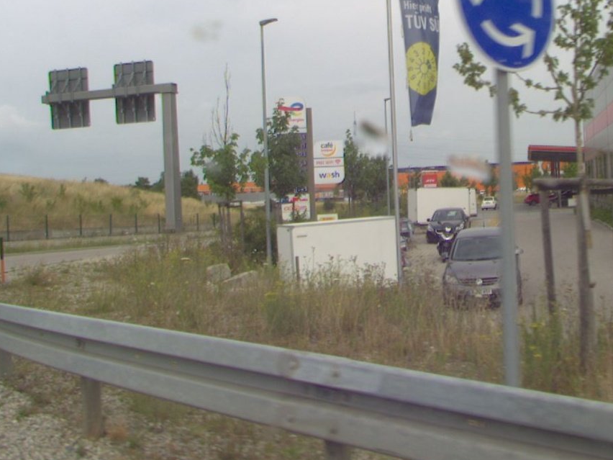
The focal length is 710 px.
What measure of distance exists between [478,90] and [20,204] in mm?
54135

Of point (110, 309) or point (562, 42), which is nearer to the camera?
point (562, 42)

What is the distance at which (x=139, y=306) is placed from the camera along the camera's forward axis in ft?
31.0

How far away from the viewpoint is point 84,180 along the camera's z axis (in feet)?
253

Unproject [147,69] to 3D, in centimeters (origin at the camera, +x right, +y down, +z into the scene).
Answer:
(-809, -793, 3670)

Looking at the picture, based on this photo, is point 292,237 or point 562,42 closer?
point 562,42

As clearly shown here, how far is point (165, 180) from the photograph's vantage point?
3567 centimetres

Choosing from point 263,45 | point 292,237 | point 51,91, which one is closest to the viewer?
point 292,237

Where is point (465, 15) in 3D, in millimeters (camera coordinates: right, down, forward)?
(595, -768, 2546)

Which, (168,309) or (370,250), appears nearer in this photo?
(168,309)

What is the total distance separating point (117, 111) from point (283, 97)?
10486mm

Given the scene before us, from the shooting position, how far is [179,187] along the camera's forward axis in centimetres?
3608

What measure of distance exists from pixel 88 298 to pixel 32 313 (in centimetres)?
205

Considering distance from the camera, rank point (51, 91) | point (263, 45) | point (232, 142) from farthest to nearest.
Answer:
point (51, 91), point (263, 45), point (232, 142)

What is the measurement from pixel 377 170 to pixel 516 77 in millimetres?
44966

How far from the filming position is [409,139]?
1430 centimetres

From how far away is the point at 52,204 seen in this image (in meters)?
56.9

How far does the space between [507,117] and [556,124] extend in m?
3.67

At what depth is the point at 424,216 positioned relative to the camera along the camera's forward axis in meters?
37.8

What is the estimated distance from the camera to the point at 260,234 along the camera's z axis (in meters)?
23.9

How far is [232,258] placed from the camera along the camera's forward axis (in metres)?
19.8

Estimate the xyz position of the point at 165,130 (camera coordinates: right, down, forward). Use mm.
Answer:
(-6916, -4778, 35719)

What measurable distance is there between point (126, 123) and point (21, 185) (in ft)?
96.5
